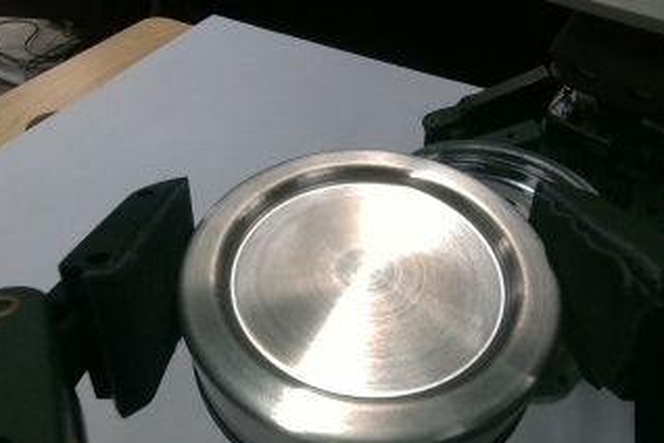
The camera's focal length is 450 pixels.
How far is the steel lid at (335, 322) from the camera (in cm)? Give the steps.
Physical size: about 6.7 cm
Endpoints: (184, 322), (556, 322)
Apparent size = 556 - 184 = 372 px
Depth = focal length * physical size / apparent size = 450 * 6.7 / 372 = 8.1 cm
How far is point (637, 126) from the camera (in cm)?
15.8
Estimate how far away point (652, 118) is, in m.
0.14
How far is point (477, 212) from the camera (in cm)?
9.9
